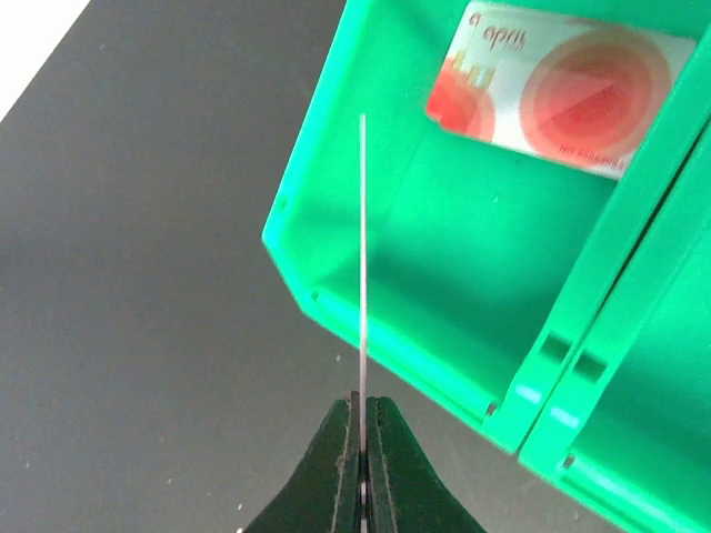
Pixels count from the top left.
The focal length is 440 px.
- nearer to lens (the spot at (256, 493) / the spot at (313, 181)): the spot at (313, 181)
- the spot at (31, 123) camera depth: 18.6 inches
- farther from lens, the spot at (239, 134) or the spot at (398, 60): the spot at (239, 134)
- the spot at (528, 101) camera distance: 7.5 inches
